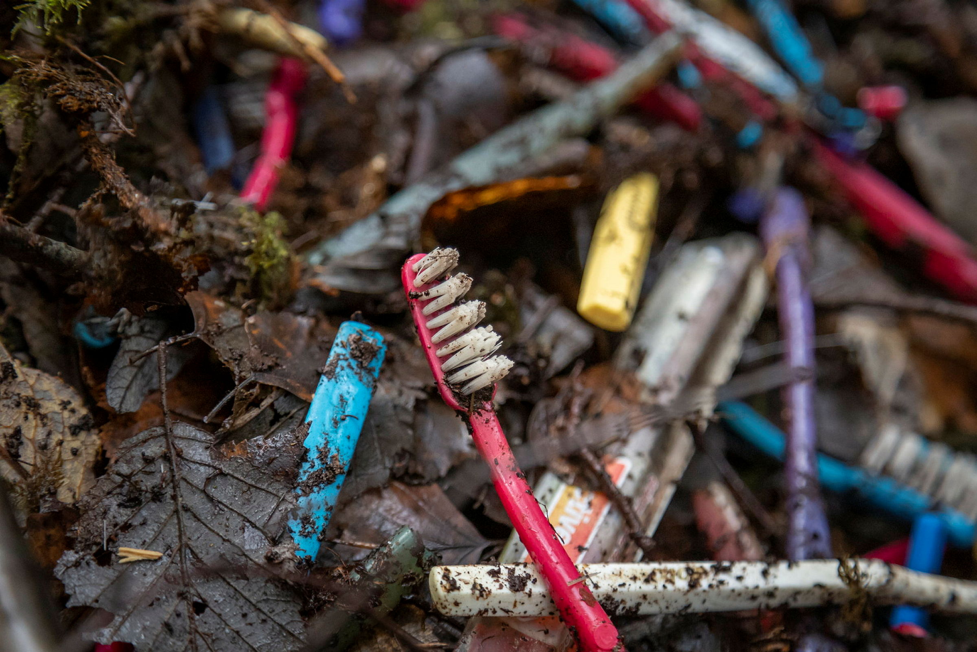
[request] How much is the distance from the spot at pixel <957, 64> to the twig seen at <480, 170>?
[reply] Approximately 15.9 centimetres.
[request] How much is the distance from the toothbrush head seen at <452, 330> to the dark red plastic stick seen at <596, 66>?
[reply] Approximately 11.4 centimetres.
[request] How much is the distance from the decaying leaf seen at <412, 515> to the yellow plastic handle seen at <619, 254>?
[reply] Approximately 7.3 centimetres.
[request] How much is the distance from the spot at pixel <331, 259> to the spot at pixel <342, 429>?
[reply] Approximately 3.9 centimetres.
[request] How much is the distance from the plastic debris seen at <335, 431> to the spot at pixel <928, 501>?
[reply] Approximately 14.1 centimetres.
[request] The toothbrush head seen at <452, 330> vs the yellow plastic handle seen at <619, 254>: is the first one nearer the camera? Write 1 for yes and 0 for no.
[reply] 1
